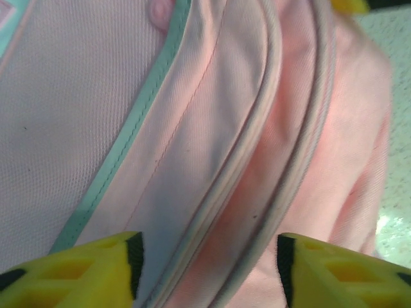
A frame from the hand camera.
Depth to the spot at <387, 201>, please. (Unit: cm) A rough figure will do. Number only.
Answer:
21
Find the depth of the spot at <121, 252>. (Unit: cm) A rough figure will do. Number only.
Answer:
8
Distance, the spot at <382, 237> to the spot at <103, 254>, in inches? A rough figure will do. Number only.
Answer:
9
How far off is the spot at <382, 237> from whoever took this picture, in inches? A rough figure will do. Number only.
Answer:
8
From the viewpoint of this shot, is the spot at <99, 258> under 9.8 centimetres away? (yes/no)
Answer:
Yes.
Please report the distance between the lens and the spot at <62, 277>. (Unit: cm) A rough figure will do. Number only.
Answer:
7
